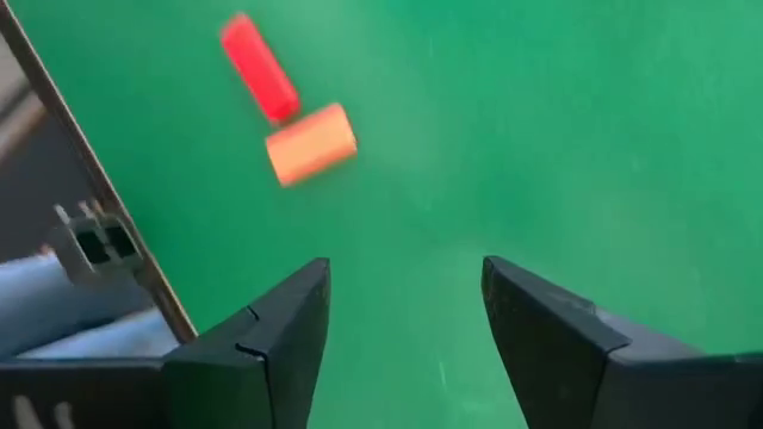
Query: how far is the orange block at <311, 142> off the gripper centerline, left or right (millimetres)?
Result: left by 62 mm
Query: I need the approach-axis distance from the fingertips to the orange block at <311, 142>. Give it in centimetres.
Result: 19.6 cm
